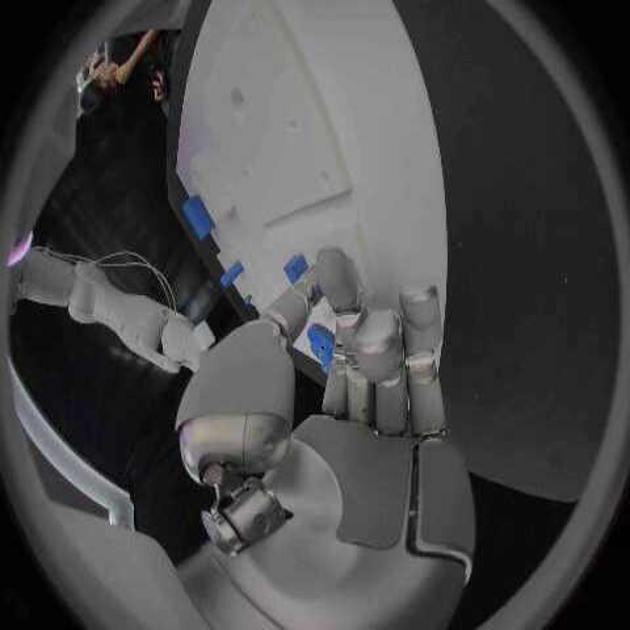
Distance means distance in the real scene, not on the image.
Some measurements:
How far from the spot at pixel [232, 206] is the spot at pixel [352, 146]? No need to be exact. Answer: Approximately 160 mm
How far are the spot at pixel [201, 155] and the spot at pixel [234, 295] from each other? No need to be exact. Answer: Approximately 438 mm
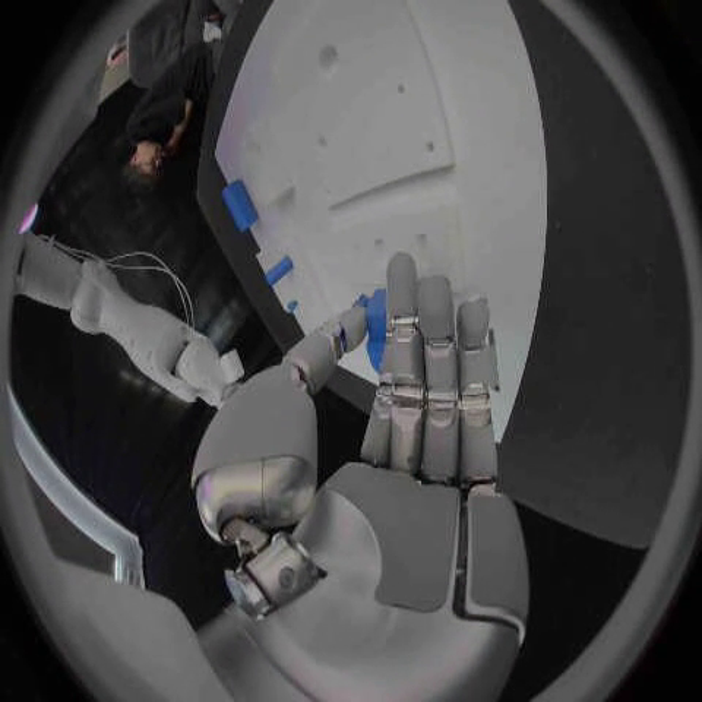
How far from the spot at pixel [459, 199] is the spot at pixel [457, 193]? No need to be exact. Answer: Approximately 3 mm
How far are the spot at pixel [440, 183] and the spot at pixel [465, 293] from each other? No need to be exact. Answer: Approximately 64 mm
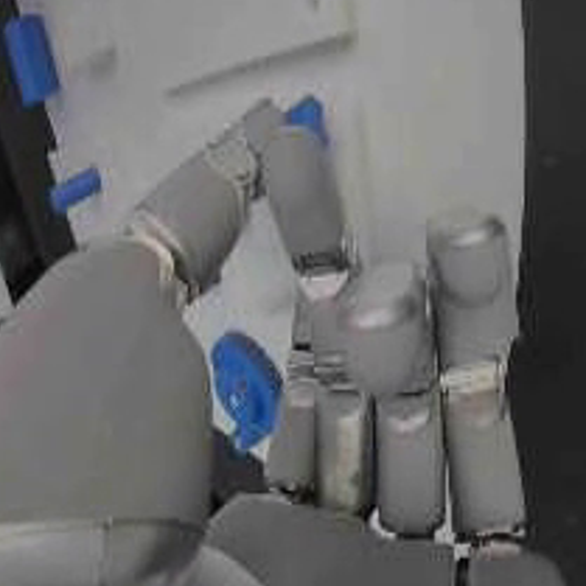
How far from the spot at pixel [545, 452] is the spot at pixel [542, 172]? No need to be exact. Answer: Approximately 91 mm
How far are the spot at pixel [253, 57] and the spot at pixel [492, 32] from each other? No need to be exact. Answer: Approximately 82 mm
